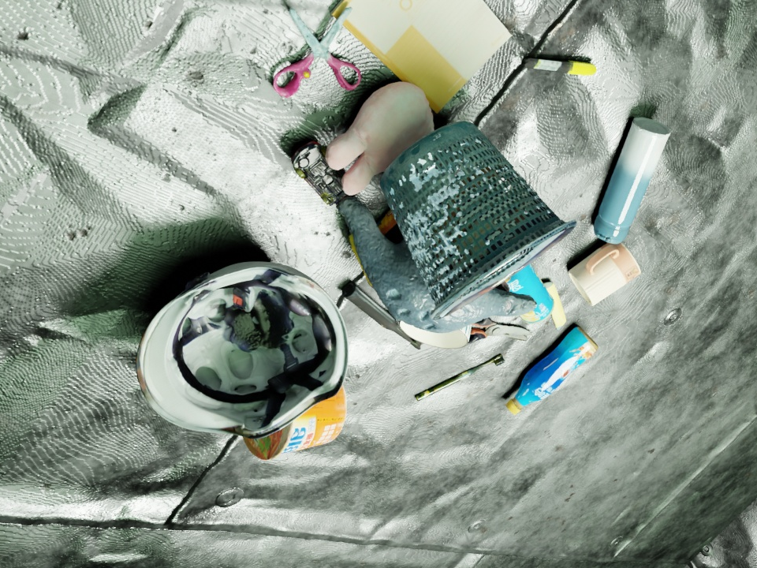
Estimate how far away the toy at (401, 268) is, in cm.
106.4
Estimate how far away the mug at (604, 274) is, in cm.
130.6
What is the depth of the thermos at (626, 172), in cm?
122.1
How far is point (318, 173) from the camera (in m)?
0.927
